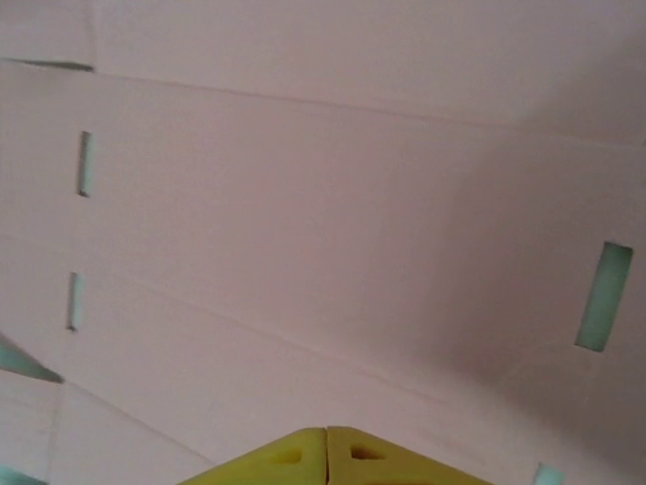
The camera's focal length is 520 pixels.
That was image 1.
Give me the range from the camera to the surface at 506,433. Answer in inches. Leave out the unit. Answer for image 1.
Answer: 4.2
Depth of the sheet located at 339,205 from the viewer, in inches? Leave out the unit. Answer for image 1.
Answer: 4.9
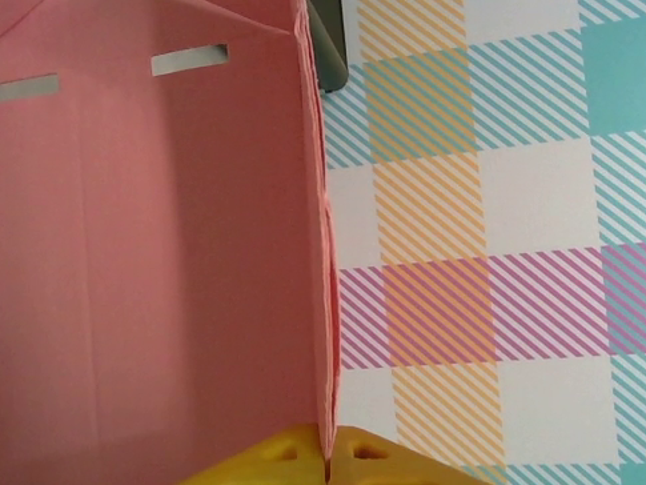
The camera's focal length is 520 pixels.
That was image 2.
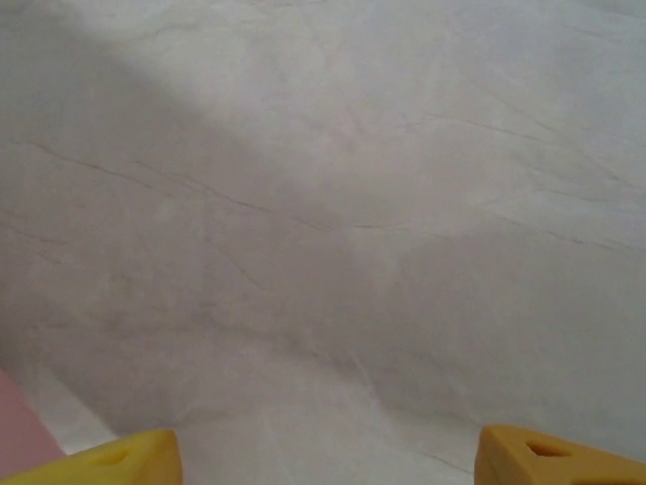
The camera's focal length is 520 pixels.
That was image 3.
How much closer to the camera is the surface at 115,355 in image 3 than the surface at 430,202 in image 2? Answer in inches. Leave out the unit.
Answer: 10.3
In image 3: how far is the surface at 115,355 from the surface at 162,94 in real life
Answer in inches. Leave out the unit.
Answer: 3.7
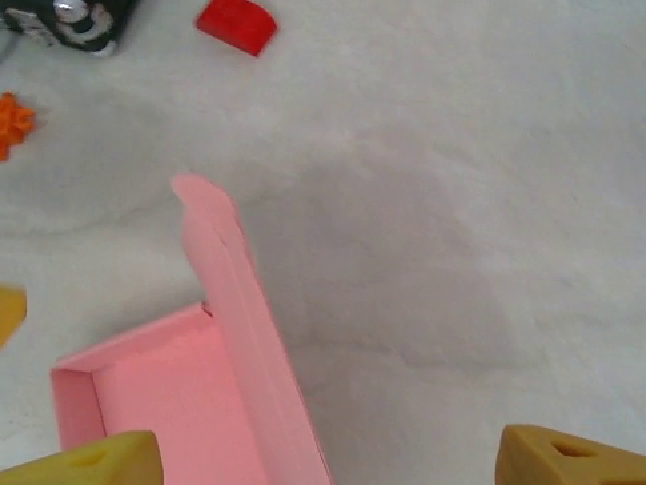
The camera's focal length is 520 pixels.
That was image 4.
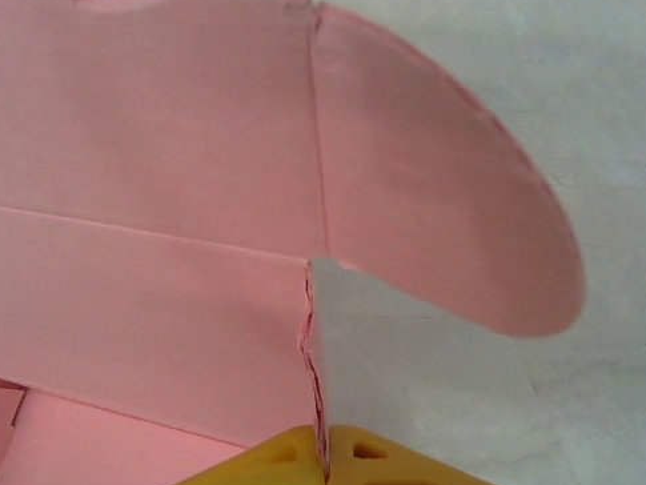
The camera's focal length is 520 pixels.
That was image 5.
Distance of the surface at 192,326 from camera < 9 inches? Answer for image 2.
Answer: Yes.
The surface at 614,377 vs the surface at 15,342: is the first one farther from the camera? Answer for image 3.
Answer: No.
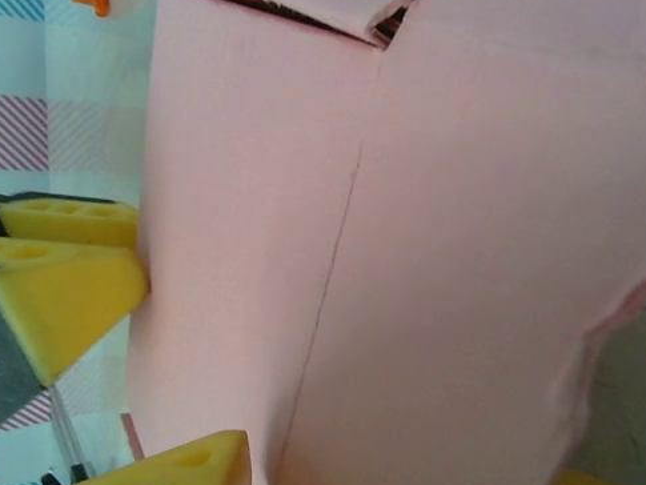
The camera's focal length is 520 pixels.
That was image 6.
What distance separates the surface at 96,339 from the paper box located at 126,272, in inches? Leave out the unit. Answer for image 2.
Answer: 0.8
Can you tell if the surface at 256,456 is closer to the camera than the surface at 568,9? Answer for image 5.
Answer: Yes.
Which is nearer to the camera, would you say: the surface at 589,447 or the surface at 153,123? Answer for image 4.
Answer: surface at 589,447
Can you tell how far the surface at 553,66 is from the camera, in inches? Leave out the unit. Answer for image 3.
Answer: 6.8
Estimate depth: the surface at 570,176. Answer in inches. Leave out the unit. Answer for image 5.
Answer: 9.3
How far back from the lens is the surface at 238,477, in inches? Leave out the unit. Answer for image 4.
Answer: 13.2
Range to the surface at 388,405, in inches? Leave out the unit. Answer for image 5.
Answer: 8.2
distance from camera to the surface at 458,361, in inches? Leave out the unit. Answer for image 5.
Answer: 8.3
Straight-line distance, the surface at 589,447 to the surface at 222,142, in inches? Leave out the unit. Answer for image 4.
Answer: 14.4
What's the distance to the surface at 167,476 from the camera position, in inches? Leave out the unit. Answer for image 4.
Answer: 13.3
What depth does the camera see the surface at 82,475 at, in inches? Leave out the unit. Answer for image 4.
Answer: 2.9
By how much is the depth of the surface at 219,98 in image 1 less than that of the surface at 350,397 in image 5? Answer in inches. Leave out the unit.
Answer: 2.8
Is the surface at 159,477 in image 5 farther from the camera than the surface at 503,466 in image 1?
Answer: Yes.
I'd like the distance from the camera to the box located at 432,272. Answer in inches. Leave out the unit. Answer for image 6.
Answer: 2.5
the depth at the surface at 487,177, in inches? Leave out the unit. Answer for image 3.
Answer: 6.6
